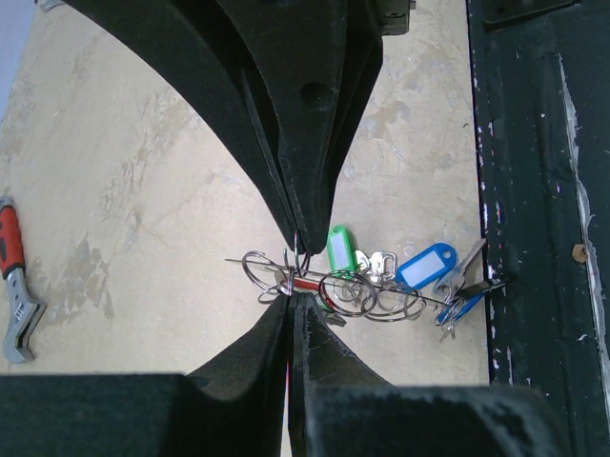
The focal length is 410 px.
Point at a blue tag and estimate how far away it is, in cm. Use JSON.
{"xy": [427, 267], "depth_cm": 30.3}
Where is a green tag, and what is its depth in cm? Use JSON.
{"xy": [341, 250], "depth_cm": 32.6}
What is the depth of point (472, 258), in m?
0.292
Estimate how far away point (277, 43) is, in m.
0.078
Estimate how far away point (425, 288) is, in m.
0.303
